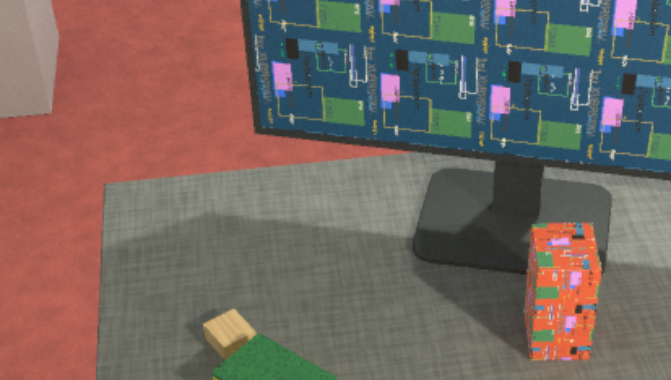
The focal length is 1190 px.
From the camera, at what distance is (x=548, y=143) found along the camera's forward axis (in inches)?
50.91

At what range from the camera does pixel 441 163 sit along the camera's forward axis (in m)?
1.480

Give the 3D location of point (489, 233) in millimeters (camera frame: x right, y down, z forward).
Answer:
(176, 49, 1357)

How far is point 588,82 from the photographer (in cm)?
123.3

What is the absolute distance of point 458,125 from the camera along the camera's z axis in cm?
130.7

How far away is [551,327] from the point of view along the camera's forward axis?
1180mm

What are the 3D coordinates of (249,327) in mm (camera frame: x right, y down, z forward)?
(-88, 142, 1241)

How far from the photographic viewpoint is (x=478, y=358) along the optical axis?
1219 mm

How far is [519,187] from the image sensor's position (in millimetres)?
1353

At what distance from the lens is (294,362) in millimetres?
1174

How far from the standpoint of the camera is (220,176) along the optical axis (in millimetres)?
1478
